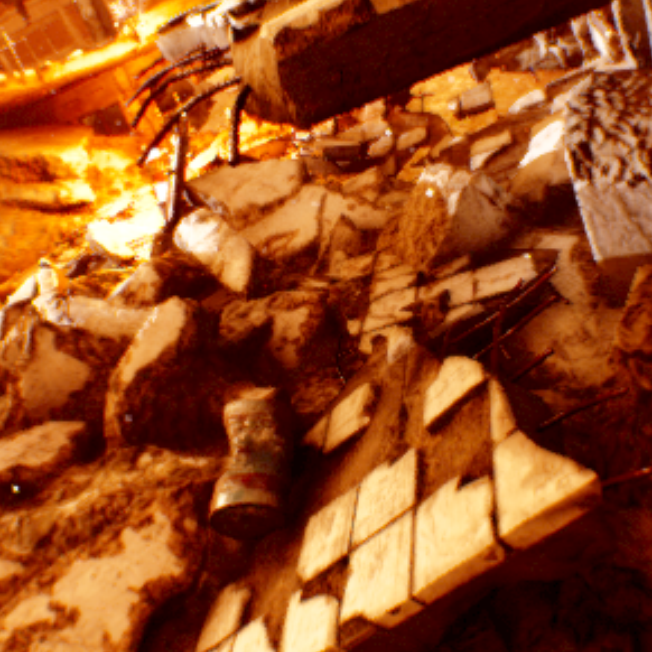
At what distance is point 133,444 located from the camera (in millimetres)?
6359

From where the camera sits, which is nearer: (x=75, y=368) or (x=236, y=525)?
(x=236, y=525)

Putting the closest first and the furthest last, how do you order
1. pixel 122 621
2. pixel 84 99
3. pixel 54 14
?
pixel 122 621, pixel 84 99, pixel 54 14

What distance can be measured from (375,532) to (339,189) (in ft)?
23.4

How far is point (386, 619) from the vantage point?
349 centimetres

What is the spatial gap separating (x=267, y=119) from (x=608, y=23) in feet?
32.2

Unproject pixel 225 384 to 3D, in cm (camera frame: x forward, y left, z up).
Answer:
(653, 90, -51)

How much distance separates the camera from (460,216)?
693 cm

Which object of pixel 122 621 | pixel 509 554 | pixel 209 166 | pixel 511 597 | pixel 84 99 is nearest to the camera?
pixel 509 554

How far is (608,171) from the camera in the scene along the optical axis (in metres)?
5.28

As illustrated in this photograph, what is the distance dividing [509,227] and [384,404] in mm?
2799

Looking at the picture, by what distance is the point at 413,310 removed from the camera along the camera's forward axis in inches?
258

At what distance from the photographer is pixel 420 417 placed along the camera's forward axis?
4.54m

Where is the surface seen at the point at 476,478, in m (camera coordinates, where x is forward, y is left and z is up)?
(3.58, -0.75, -0.75)

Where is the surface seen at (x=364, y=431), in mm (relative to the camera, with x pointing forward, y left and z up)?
(5088, -277, -732)

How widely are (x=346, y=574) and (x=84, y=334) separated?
430cm

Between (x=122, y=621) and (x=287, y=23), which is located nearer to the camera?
(x=287, y=23)

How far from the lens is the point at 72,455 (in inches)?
258

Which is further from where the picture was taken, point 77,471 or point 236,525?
point 77,471

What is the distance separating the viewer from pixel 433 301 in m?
6.41

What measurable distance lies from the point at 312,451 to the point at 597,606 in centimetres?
230

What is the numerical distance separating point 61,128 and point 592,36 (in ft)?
41.4

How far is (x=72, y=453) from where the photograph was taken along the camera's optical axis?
259 inches
